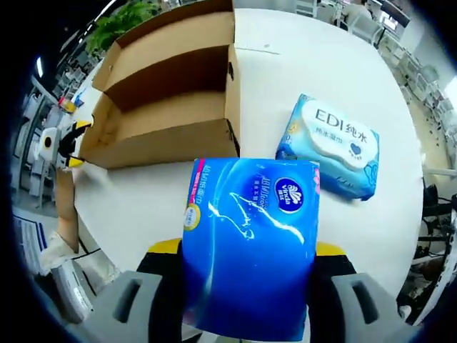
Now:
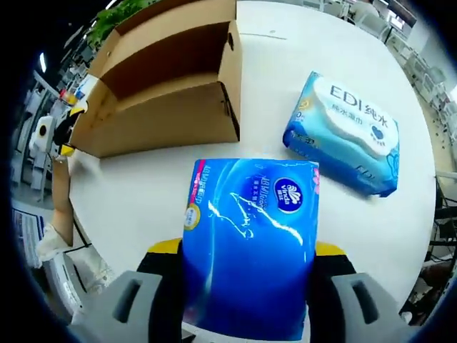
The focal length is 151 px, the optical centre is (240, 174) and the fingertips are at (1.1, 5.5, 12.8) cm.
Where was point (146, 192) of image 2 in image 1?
[154, 203]
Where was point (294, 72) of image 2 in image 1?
[288, 88]
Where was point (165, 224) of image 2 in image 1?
[171, 230]
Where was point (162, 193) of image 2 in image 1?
[169, 203]
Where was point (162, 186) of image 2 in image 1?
[169, 197]
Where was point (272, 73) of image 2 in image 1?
[267, 91]
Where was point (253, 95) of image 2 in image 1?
[251, 114]
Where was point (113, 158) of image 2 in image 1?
[122, 170]
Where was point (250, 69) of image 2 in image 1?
[247, 87]
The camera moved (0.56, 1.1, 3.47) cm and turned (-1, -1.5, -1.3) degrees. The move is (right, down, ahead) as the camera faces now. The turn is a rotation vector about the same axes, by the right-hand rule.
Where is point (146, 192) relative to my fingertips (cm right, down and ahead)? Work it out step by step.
Match in image 1: (154, 203)
Lens distortion: too large to triangulate
Depth ≈ 16.8 cm
Right of the camera ≈ -12.3 cm
Down from the camera ≈ 2.3 cm
Offset = (right, down, depth) − fingertips = (-12.3, 2.3, 16.8) − (1.1, 5.5, 12.8) = (-13.4, -3.2, 4.0) cm
Between the fingers? no
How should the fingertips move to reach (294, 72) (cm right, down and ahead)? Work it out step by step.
Match in image 1: (288, 88)
Lens distortion: too large to triangulate
Depth ≈ 19.1 cm
Right of the camera ≈ 8.7 cm
Down from the camera ≈ -16.6 cm
Offset = (right, down, depth) − fingertips = (8.7, -16.6, 19.1) − (1.1, 5.5, 12.8) = (7.6, -22.1, 6.3) cm
Between the fingers? no
